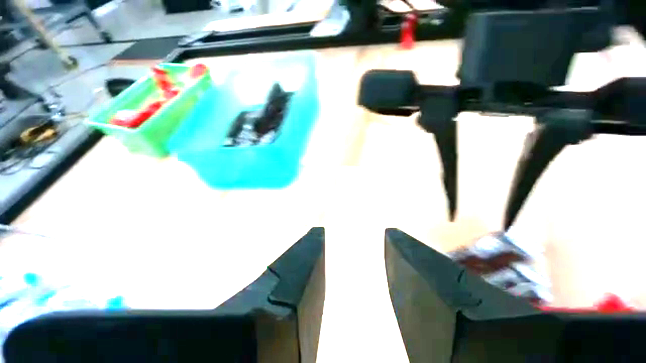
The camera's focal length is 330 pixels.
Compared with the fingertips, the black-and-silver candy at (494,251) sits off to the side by twelve centimetres right.
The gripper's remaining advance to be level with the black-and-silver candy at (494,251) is twelve centimetres.
